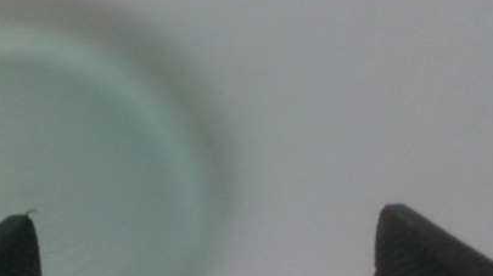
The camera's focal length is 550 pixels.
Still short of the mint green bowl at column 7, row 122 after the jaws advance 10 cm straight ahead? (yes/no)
Yes
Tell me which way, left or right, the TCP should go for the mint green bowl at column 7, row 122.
left
